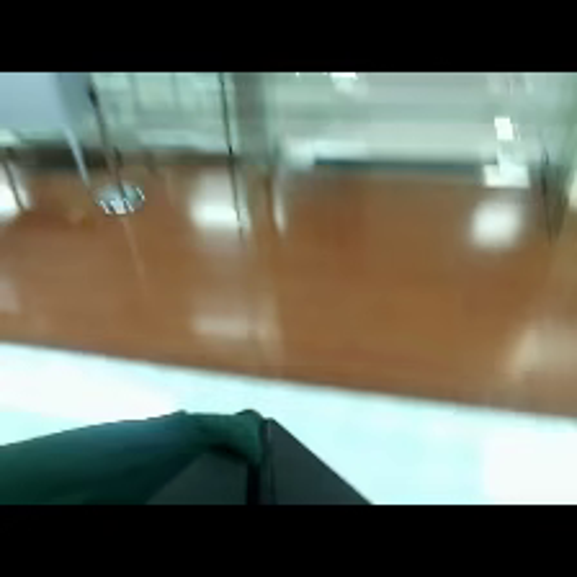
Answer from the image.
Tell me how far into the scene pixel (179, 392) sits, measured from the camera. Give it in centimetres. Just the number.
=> 93.2
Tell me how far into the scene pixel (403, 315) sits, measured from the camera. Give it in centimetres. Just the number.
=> 103.7
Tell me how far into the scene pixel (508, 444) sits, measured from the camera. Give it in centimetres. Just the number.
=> 80.1
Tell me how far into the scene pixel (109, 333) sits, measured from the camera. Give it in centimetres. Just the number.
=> 107.9
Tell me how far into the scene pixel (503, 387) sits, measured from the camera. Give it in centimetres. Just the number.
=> 89.0
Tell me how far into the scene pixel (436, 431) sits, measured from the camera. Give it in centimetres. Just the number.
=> 82.8
